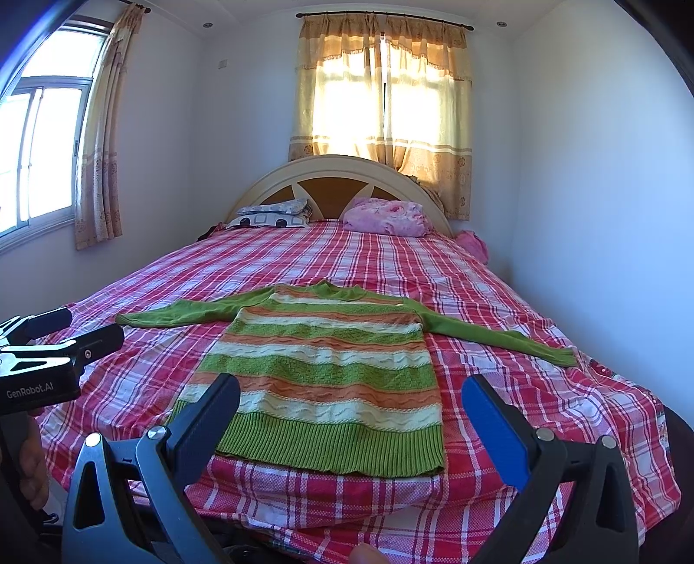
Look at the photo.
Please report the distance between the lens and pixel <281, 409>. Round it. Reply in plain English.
Pixel <281, 409> sits about 0.3 m away.

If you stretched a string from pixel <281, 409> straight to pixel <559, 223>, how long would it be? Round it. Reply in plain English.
Close to 2.0 m.

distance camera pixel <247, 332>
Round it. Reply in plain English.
It's about 0.5 m away.

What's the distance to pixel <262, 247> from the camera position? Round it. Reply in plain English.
Around 1.2 m.

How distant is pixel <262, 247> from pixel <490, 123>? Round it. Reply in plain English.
About 2.1 m, straight-line.

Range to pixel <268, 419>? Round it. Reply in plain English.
About 0.3 m from the camera.

